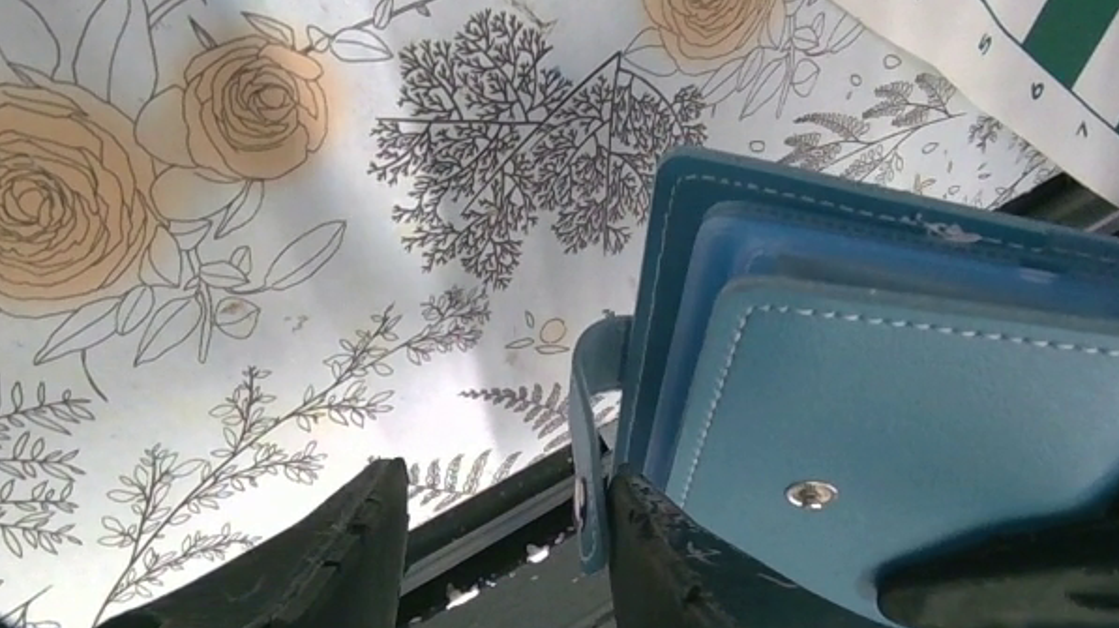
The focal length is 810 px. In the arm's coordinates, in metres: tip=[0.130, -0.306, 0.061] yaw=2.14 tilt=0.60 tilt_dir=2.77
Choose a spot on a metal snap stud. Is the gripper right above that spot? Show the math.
Metal snap stud: at (810, 493)
Where the gripper would land: (398, 358)
Error right in the picture ≈ 0.042 m
Error up in the picture ≈ 0.004 m
Picture right, in the arm's axes = (cos(yaw), sin(yaw)) = (cos(2.14), sin(2.14)) = (-0.539, 0.842)
Picture up, in the arm's axes = (-sin(yaw), cos(yaw)) = (-0.842, -0.539)
Move = error right × picture right + error up × picture up = 0.042 × (-0.539, 0.842) + 0.004 × (-0.842, -0.539) = (-0.026, 0.033) m
New position = tip + move = (0.130, -0.306) + (-0.026, 0.033) = (0.104, -0.273) m
Distance to move = √((-0.026)² + 0.033²) = 0.042 m
Lined up (within 0.02 m)? 0.042 ≥ 0.02, so no
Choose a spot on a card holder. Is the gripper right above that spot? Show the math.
Card holder: at (921, 405)
Where the gripper would land: (398, 358)
Error right in the picture ≈ 0.044 m
Error up in the picture ≈ 0.029 m, after correcting for the viewing angle (in raw pixels, the point is below the landing spot)
Picture right, in the arm's axes = (cos(yaw), sin(yaw)) = (cos(2.14), sin(2.14)) = (-0.539, 0.842)
Picture up, in the arm's axes = (-sin(yaw), cos(yaw)) = (-0.842, -0.539)
Move = error right × picture right + error up × picture up = 0.044 × (-0.539, 0.842) + 0.029 × (-0.842, -0.539) = (-0.048, 0.021) m
New position = tip + move = (0.130, -0.306) + (-0.048, 0.021) = (0.082, -0.285) m
Distance to move = √((-0.048)² + 0.021²) = 0.052 m
Lined up (within 0.02 m)? 0.052 ≥ 0.02, so no
